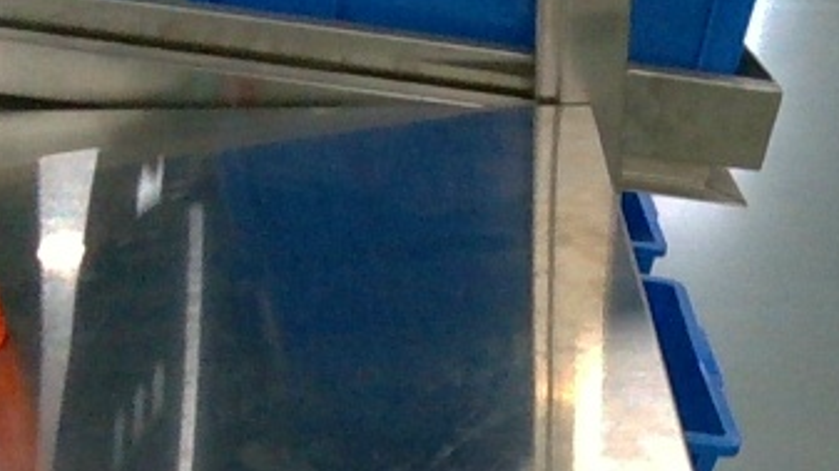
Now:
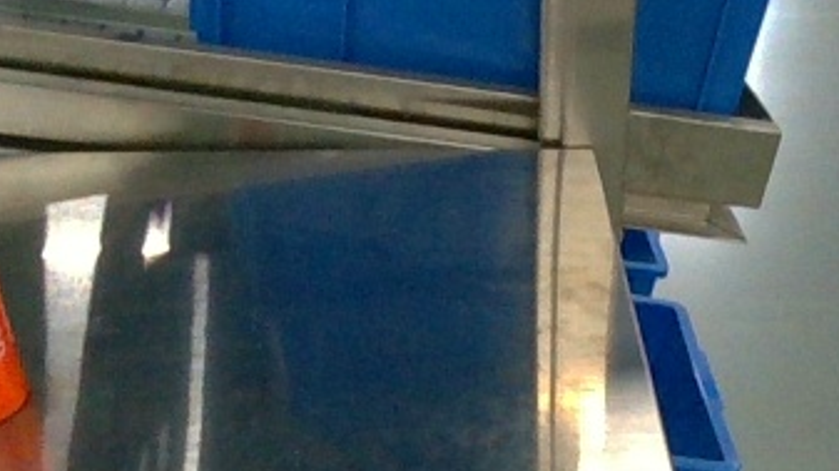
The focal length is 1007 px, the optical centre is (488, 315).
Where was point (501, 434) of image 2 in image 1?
[497, 372]
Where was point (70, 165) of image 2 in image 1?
[57, 123]
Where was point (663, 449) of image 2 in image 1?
[667, 391]
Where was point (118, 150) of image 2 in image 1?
[105, 108]
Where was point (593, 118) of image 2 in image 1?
[590, 75]
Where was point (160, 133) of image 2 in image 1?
[148, 90]
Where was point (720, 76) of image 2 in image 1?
[720, 35]
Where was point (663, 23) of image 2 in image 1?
out of view
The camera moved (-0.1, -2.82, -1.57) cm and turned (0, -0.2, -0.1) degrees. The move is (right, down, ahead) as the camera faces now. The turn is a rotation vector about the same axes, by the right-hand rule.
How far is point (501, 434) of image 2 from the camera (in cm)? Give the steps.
Same point in image 1: (497, 372)
Lens distortion: small
With the camera's turn undone = (497, 372) rotated by (0, 0.2, 0.1) degrees = (500, 372)
Disparity in y = 372 - 434 = -62 px
Pixels from centre = 372 - 315 = 57 px
Depth = (focal length * move down - pixels from centre * move ahead) / disparity = (1007 * (-2.82) - 57 * (-1.57)) / (-62) = (-2839.74 - (-89.49)) / (-62) = -2750.25 / (-62) = 44.4 cm
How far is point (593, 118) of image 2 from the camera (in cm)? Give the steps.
Same point in image 1: (590, 75)
Lens distortion: small
With the camera's turn undone = (590, 75) rotated by (0, 0.2, 0.1) degrees = (594, 75)
Disparity in y = 75 - 118 = -43 px
Pixels from centre = 75 - 315 = -240 px
Depth = (focal length * move down - pixels from centre * move ahead) / disparity = (1007 * (-2.82) - (-240) * (-1.57)) / (-43) = (-2839.74 - 376.8) / (-43) = -3216.54 / (-43) = 74.8 cm
